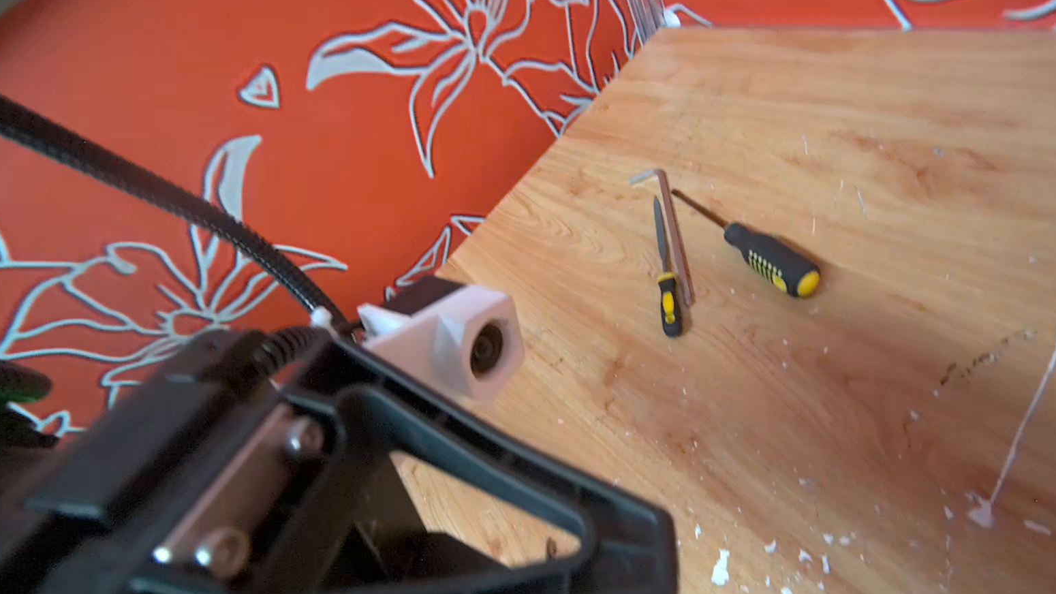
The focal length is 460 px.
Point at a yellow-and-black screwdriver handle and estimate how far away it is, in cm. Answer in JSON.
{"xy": [789, 270], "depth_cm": 34.4}
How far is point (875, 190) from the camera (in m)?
0.374
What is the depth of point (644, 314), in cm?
42.3
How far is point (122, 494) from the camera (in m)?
0.069
